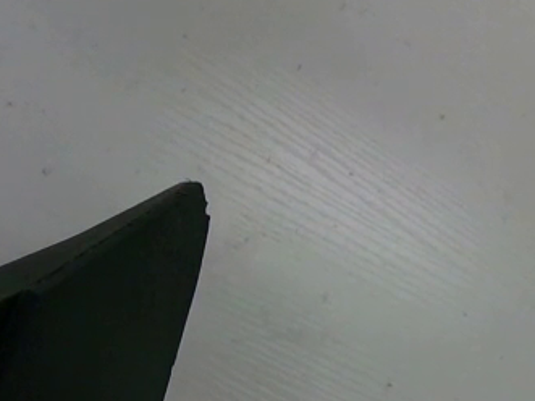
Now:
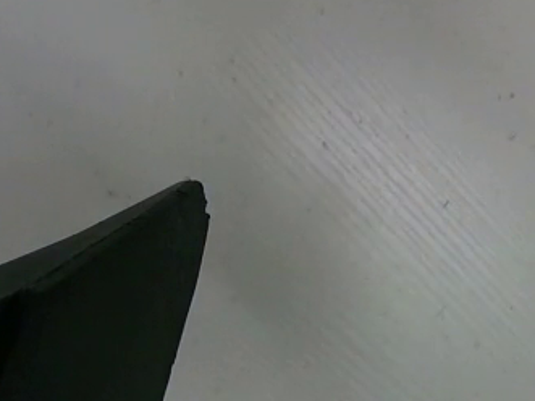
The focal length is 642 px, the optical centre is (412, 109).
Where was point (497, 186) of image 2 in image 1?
[336, 47]
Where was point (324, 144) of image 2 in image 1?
[182, 37]
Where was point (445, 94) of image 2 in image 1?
out of view
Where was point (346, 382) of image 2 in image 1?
[246, 221]
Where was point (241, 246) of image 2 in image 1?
[131, 129]
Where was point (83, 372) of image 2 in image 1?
on the gripper
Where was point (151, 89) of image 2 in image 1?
[22, 17]
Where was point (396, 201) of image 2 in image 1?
[254, 72]
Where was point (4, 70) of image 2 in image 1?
out of view
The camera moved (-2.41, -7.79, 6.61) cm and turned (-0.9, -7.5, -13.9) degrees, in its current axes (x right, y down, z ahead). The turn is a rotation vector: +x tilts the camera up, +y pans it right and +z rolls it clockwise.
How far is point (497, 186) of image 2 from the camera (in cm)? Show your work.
Same point in image 1: (336, 47)
Lens distortion: small
Corrected for the turn = (336, 47) rotated by (0.9, 7.5, 13.9) degrees = (438, 31)
Parallax in y = 31 - 186 = -155 px
Pixels from centre = 31 - 109 = -78 px
Depth = (focal length * move down - pixels from centre * move ahead) / parallax = (642 * (-7.79) - (-78) * 6.61) / (-155) = (-5001.18 - (-515.58)) / (-155) = -4485.6 / (-155) = 28.9 cm
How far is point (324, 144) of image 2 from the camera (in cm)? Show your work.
Same point in image 1: (182, 37)
Lens distortion: small
Corrected for the turn = (182, 37) rotated by (0.9, 7.5, 13.9) degrees = (296, -12)
Parallax in y = -12 - 144 = -156 px
Pixels from centre = -12 - 109 = -121 px
Depth = (focal length * move down - pixels from centre * move ahead) / parallax = (642 * (-7.79) - (-121) * 6.61) / (-156) = (-5001.18 - (-799.81)) / (-156) = -4201.37 / (-156) = 26.9 cm
